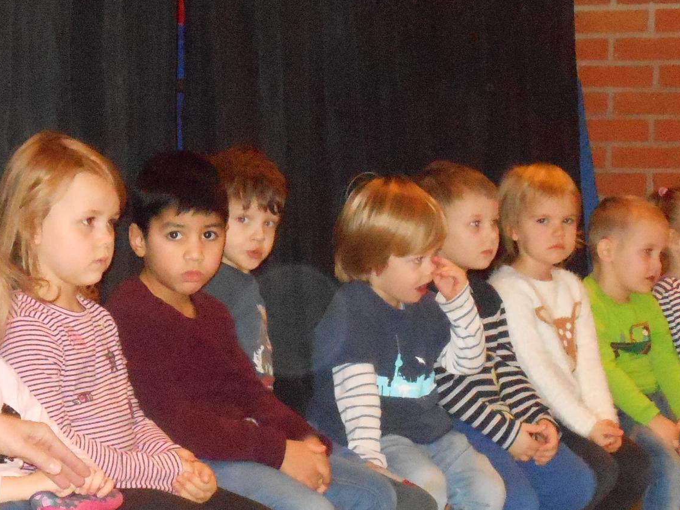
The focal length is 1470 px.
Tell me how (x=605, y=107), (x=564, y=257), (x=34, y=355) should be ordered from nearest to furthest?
(x=34, y=355) → (x=564, y=257) → (x=605, y=107)

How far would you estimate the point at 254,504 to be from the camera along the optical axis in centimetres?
265

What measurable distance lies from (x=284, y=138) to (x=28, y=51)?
857 mm

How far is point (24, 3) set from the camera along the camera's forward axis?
2.80 metres

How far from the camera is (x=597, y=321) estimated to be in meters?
3.90

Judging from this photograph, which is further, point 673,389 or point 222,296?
point 673,389

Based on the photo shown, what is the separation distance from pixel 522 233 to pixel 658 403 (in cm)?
63

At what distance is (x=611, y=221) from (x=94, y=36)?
1.58 meters

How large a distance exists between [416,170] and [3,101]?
1651 mm

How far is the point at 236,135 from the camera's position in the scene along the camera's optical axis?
335 centimetres

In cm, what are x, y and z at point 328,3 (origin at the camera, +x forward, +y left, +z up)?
(373, 3, 64)

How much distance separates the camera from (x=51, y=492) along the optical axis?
226cm

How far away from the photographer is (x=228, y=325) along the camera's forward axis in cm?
302

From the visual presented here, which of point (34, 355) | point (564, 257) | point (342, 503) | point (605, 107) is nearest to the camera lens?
point (34, 355)

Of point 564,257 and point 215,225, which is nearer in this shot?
point 215,225

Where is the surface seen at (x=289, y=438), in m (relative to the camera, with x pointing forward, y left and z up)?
(3.03, 0.10, -0.38)

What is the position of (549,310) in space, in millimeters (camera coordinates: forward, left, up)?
(3735, -524, -140)

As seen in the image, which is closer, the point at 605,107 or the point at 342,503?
the point at 342,503

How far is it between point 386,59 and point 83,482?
209cm

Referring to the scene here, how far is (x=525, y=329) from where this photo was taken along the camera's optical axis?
3.68 metres

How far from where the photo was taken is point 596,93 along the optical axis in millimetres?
5649

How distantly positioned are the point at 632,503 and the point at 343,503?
1.04 metres

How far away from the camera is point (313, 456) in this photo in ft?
9.57
